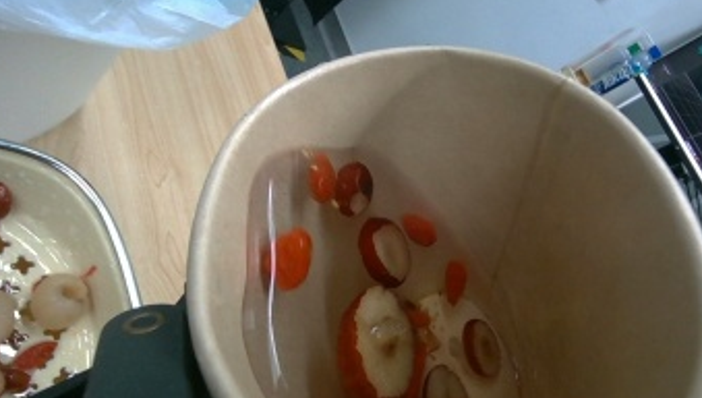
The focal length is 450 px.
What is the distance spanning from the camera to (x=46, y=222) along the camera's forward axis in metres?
0.187

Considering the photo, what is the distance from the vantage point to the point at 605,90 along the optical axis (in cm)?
138.5

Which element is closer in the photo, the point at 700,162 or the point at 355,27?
the point at 700,162

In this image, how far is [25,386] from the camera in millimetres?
163

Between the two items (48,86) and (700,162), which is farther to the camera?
(700,162)

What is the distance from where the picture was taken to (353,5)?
1.744 meters

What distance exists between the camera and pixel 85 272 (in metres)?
0.187

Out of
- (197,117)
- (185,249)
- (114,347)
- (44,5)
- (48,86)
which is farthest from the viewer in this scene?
(197,117)

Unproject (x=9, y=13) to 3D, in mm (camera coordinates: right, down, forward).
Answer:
(-94, -51, 130)

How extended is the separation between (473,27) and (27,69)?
1410mm

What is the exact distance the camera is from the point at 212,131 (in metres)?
0.417

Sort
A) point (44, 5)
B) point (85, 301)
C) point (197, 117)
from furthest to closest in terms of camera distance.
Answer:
point (197, 117)
point (85, 301)
point (44, 5)

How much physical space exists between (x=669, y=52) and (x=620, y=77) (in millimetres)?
214

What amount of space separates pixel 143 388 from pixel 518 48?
1.471 m

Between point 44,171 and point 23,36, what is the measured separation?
64mm

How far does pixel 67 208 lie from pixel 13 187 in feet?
0.063

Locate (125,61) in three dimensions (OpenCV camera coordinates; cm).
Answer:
(-18.7, -11.5, 38.6)

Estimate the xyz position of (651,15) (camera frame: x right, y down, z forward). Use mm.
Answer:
(776, -474, 1115)

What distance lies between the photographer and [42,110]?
27.6 cm

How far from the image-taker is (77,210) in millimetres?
185

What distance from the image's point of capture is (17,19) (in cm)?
13.3

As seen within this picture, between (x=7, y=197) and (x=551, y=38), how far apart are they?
1388 millimetres
